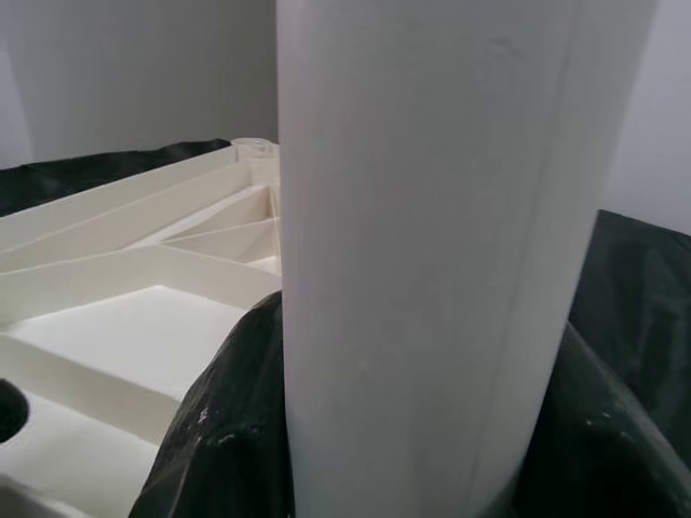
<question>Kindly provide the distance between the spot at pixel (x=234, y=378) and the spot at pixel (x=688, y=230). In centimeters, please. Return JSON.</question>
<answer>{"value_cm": 53.6}</answer>
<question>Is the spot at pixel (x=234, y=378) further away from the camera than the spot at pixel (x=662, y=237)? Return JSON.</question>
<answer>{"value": false}</answer>
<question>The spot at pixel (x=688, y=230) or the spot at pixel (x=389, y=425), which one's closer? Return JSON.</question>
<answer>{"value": "spot at pixel (x=389, y=425)"}</answer>
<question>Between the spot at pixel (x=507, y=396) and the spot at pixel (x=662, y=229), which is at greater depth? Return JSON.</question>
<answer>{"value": "spot at pixel (x=662, y=229)"}</answer>
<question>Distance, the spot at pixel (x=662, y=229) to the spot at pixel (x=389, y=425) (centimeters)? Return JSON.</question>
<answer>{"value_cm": 53.9}</answer>
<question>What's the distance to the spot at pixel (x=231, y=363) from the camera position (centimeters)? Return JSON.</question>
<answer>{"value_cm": 6.5}</answer>
